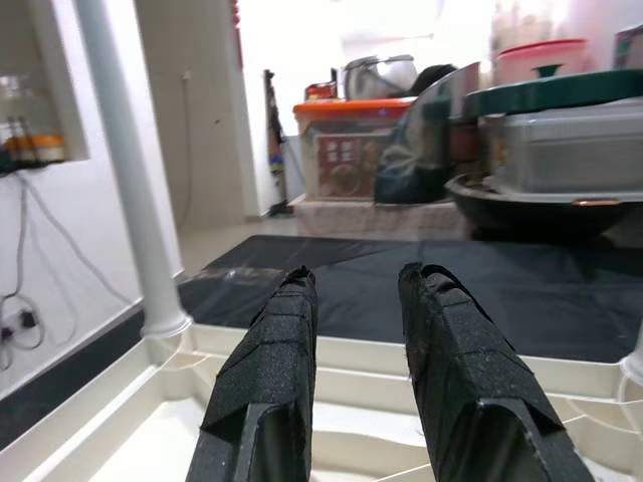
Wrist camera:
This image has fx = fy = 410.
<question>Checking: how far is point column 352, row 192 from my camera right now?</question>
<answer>119.8 centimetres</answer>
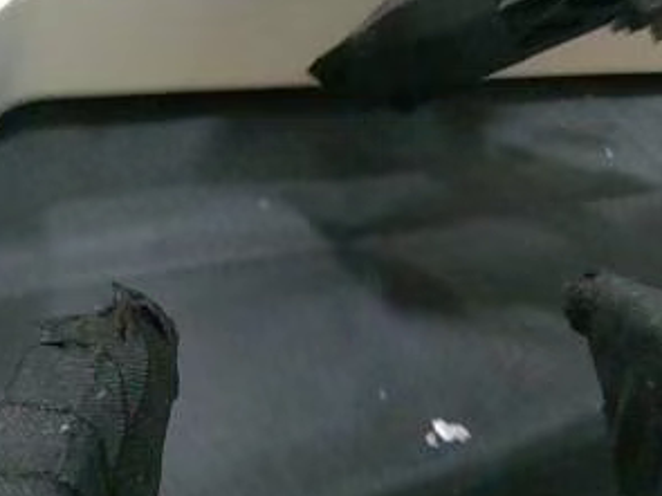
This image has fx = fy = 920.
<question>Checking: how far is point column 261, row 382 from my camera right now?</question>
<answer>20.4 centimetres</answer>
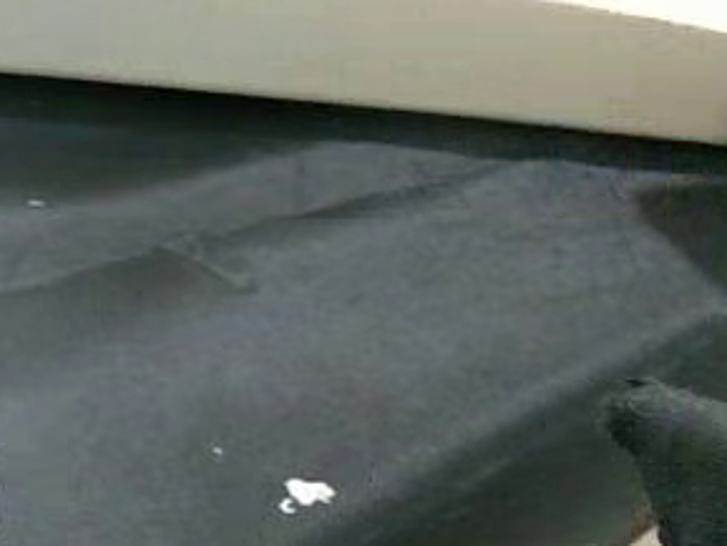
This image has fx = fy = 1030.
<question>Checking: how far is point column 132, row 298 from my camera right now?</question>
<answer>18.7 centimetres</answer>
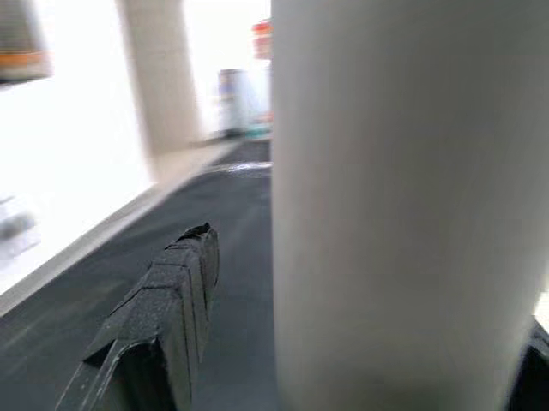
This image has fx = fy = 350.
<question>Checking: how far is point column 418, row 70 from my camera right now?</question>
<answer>3.8 centimetres</answer>
